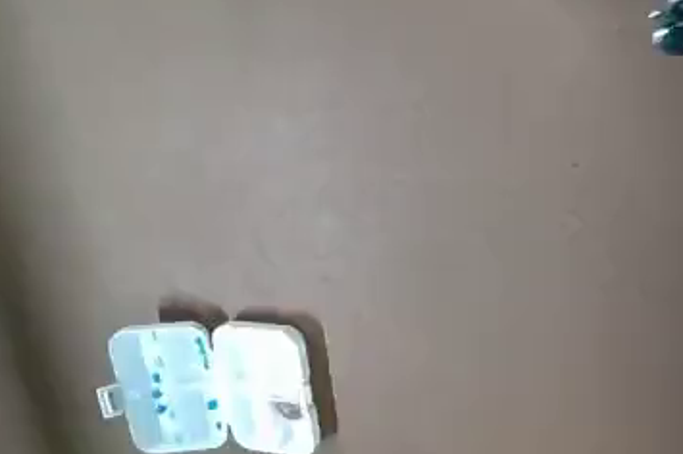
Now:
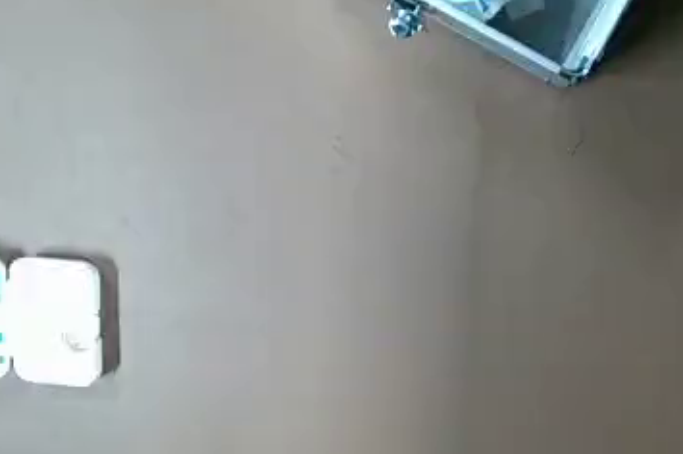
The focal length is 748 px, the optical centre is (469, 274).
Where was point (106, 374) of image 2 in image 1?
[324, 441]
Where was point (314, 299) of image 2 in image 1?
[554, 363]
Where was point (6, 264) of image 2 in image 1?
[209, 330]
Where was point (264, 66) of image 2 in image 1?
[469, 80]
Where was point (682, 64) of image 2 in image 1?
out of view
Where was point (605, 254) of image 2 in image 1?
out of view
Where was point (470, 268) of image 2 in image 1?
out of view
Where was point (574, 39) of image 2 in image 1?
out of view
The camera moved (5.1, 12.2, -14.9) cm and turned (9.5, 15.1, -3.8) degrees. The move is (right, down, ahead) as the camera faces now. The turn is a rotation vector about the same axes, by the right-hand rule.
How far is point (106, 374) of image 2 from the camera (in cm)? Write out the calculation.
Same point in image 1: (324, 441)
Lens distortion: small
Corrected for the turn = (324, 441) rotated by (-9.5, -15.1, 3.8) degrees = (70, 583)
Shift in y = 583 - 374 = 209 px
Pixels from centre = 583 - 274 = 309 px
Depth = (focal length · move down - pixels from centre · move ahead) / shift = (748 · 12.2 - 309 · (-14.9)) / 209 = (9125.6 - (-4604.1)) / 209 = 13729.7 / 209 = 65.7 cm
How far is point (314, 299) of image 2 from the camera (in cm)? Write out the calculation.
Same point in image 1: (554, 363)
Lens distortion: small
Corrected for the turn = (554, 363) rotated by (-9.5, -15.1, 3.8) degrees = (344, 493)
Shift in y = 493 - 299 = 194 px
Pixels from centre = 493 - 274 = 219 px
Depth = (focal length · move down - pixels from centre · move ahead) / shift = (748 · 12.2 - 219 · (-14.9)) / 194 = (9125.6 - (-3263.1)) / 194 = 12388.7 / 194 = 63.9 cm
